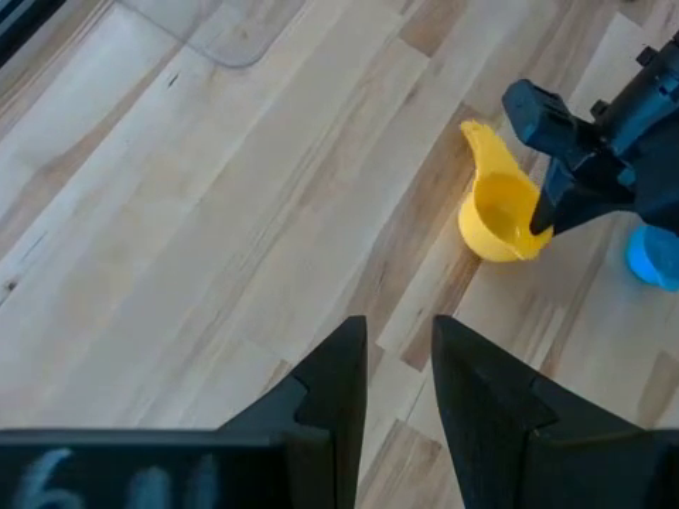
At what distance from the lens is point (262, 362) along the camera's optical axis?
0.351 metres

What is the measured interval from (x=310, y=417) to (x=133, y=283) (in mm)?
326

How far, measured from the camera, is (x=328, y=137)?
1.289 ft

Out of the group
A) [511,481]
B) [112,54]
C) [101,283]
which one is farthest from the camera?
[112,54]

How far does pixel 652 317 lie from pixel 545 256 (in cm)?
11.7

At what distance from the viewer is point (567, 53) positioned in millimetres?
444

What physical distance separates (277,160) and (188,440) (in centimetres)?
36.2

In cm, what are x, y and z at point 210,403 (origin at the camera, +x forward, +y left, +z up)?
(34.1, 9.5, -11.0)

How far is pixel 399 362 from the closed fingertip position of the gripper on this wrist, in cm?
26.6

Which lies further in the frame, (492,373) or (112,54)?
(112,54)

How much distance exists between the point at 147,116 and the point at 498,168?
28.5 centimetres

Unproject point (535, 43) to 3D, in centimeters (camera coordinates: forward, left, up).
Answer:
(44.1, -19.3, 20.8)

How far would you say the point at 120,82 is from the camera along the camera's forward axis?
1.244 ft

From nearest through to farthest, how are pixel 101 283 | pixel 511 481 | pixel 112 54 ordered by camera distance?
pixel 511 481 → pixel 101 283 → pixel 112 54

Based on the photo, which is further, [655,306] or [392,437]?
[655,306]

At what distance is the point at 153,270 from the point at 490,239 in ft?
0.854

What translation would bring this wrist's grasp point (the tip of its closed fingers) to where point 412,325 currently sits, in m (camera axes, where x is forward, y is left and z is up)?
(0.262, -0.044, -0.038)

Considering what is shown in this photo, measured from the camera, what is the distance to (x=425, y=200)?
15.50 inches

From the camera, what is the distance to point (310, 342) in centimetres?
35.8

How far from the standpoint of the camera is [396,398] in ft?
1.176

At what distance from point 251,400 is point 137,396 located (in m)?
0.080

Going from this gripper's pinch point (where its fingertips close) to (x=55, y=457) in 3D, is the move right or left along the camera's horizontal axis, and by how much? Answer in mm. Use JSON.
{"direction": "left", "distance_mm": 38}

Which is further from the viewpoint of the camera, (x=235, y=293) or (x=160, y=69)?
(x=160, y=69)

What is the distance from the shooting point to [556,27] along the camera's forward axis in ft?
1.469

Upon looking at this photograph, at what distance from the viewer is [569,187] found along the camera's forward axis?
12.61 inches

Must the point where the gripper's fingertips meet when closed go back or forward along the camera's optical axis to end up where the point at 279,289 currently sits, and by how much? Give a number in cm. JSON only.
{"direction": "forward", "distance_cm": 25.4}

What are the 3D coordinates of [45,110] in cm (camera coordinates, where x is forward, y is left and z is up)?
(36.7, 22.8, 11.2)
